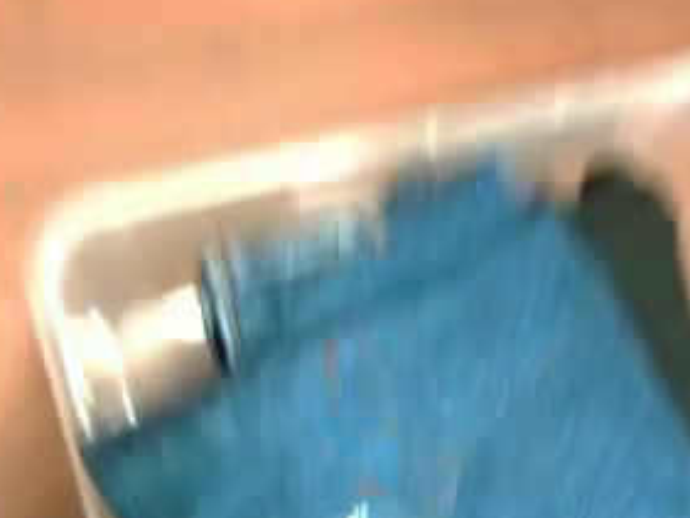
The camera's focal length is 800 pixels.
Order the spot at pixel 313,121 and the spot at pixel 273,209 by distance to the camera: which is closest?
spot at pixel 273,209
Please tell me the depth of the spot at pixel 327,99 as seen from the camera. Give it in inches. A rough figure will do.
16
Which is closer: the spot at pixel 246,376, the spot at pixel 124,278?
spot at pixel 246,376
